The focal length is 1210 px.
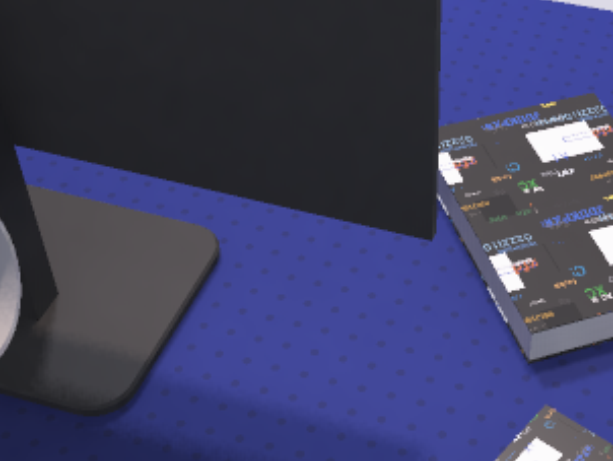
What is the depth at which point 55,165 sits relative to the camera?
0.928 m

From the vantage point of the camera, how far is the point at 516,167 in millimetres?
852

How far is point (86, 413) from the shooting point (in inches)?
29.54

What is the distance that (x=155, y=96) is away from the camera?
2.165ft

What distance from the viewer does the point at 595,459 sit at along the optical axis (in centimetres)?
68.5

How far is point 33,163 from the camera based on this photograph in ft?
3.056

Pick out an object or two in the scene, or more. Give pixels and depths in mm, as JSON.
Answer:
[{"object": "monitor", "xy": [126, 11], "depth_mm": 626}]

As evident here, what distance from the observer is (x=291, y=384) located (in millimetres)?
762
